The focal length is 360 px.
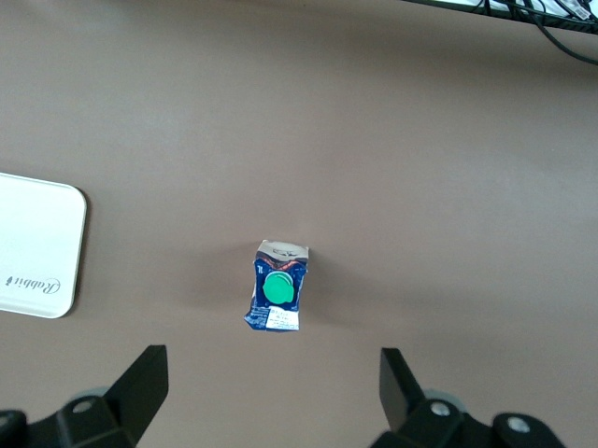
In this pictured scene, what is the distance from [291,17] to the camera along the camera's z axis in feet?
1.840

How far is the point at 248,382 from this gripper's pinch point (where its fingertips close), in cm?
49.1

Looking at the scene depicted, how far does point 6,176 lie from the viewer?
22.56 inches

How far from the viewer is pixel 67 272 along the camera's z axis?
1.916 ft

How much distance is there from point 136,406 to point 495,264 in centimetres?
60.0

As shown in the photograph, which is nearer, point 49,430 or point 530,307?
point 49,430

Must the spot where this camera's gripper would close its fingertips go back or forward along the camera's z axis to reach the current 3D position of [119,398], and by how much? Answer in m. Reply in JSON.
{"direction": "back", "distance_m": 0.051}

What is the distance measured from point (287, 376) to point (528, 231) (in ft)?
1.522

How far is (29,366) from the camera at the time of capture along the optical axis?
60.0 cm

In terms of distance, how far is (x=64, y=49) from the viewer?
0.563m

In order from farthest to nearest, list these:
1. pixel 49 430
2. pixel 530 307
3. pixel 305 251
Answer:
pixel 530 307
pixel 305 251
pixel 49 430

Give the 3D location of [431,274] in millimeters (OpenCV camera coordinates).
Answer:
(213, 81, 591)

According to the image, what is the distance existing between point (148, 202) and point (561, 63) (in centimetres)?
69.4

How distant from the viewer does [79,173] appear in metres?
0.577

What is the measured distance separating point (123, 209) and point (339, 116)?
1.239 feet

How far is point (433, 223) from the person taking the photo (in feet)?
1.920

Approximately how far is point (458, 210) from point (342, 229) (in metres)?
0.190

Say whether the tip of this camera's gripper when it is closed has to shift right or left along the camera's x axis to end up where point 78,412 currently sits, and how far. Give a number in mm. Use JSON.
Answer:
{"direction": "left", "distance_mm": 53}

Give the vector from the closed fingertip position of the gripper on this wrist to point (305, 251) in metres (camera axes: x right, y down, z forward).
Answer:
(0.017, -0.020, 0.395)

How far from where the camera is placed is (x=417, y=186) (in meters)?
0.581

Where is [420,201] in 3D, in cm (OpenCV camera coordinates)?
(19.3, -3.9, 58.3)

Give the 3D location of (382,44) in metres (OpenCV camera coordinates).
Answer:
(0.128, -0.285, 0.564)

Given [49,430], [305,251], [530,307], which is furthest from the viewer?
[530,307]

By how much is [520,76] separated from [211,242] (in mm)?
561

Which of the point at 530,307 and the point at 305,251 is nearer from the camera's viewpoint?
the point at 305,251

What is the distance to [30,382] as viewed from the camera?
0.602 meters
